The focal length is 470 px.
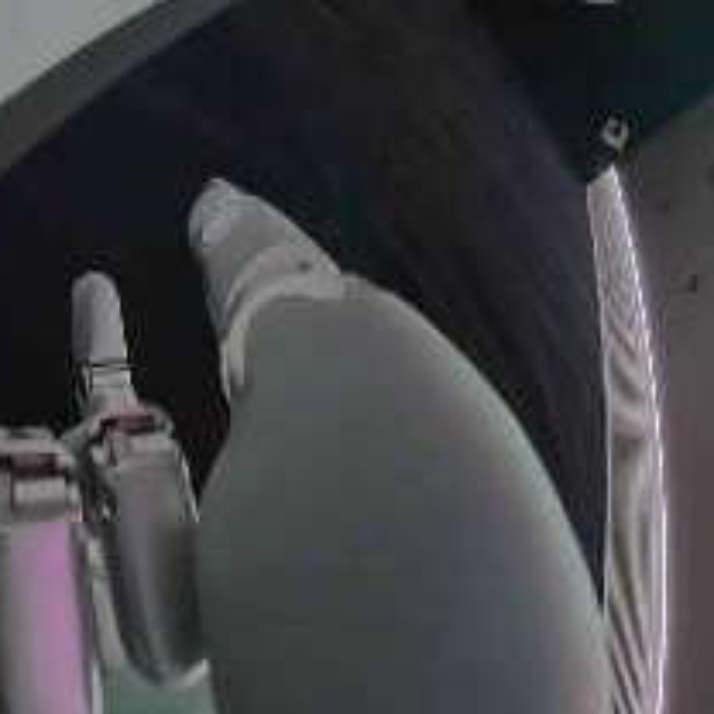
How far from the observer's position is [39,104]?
0.241m

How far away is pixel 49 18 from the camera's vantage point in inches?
7.06

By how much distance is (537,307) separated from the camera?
1.557 m

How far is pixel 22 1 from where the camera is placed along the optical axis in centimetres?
15.0

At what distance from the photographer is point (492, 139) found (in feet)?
5.789
